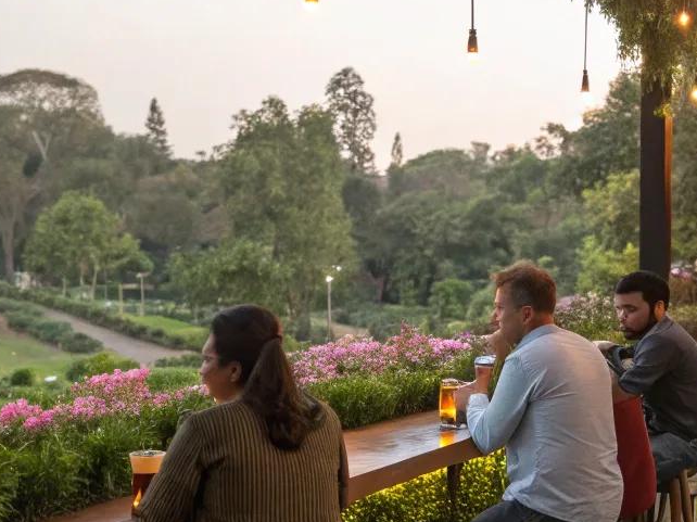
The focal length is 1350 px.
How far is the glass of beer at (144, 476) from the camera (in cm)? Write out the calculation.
Edges: (132, 452), (136, 512)
True size ≈ 15.1 cm
Size in pixels = sqrt((136 - 132)^2 + (512 - 452)^2) = 60 px
Depth = focal length * true size / size in pixels = 1350 * 15.1 / 60 = 339.8 cm
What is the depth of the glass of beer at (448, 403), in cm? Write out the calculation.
Edges: (449, 377), (447, 428)
True size ≈ 18.5 cm
Size in pixels = sqrt((449 - 447)^2 + (428 - 377)^2) = 51 px
Depth = focal length * true size / size in pixels = 1350 * 18.5 / 51 = 489.7 cm
